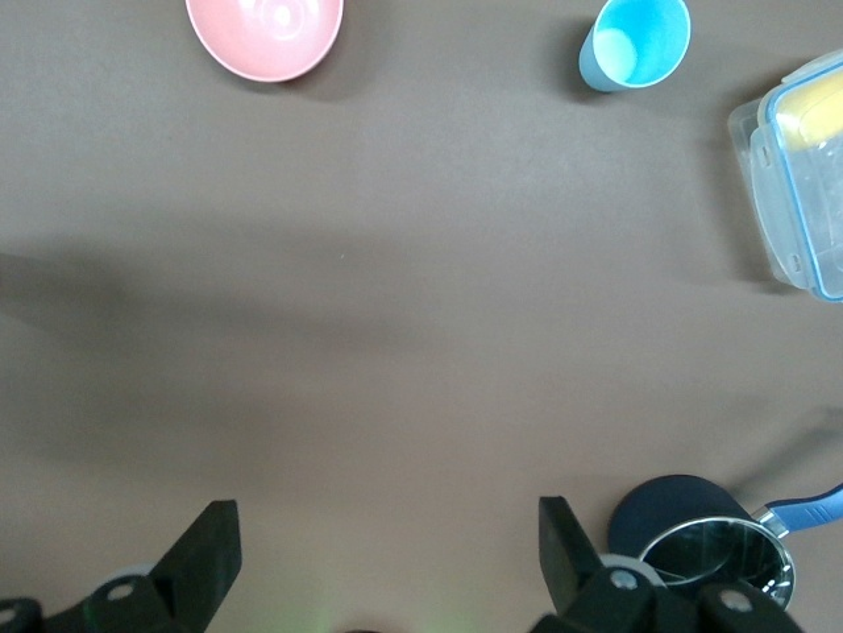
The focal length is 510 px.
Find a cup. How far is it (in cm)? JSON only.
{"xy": [639, 38], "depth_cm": 45.5}
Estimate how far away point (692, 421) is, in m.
0.568
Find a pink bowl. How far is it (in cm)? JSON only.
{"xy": [268, 40], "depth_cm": 46.7}
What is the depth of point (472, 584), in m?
0.633
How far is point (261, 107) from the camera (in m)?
0.496
